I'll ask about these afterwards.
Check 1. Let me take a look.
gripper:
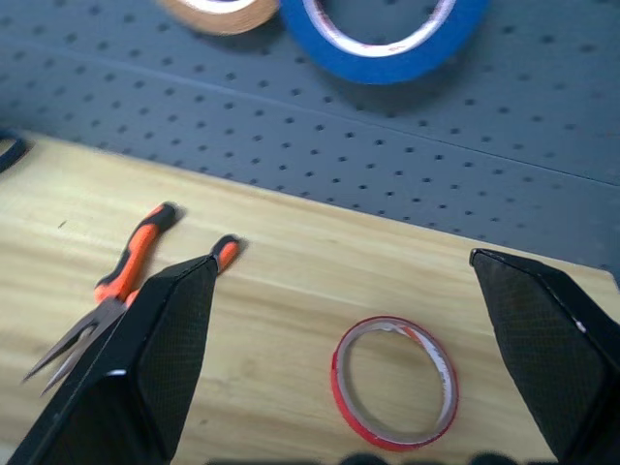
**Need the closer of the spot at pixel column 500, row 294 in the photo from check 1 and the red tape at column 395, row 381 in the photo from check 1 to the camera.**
the spot at pixel column 500, row 294 in the photo from check 1

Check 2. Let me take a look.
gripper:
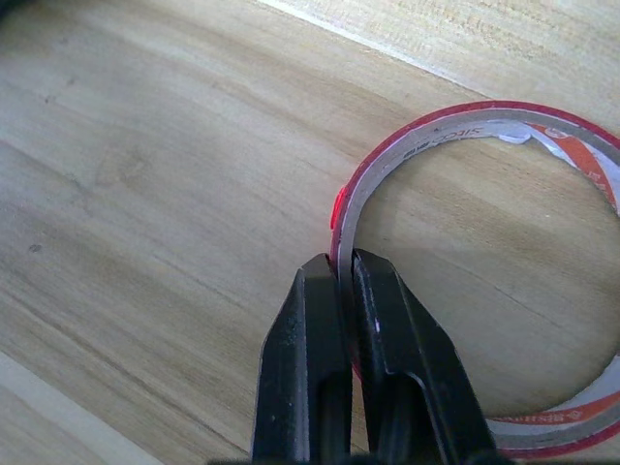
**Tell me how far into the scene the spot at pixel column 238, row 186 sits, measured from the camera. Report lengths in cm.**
~11.3 cm

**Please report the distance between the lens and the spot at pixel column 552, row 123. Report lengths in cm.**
~10.1 cm

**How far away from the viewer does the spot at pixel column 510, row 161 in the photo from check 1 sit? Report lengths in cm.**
~28.7 cm

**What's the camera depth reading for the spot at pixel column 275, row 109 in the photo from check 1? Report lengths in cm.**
~28.8 cm

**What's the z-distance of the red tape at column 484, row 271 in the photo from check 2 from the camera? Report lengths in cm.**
~10.3 cm

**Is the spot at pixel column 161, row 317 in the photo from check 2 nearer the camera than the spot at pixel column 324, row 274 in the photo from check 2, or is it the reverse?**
the spot at pixel column 324, row 274 in the photo from check 2

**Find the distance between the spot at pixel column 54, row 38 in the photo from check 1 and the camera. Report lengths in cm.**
~27.5 cm

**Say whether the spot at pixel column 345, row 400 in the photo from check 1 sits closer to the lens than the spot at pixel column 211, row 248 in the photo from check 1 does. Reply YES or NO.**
YES

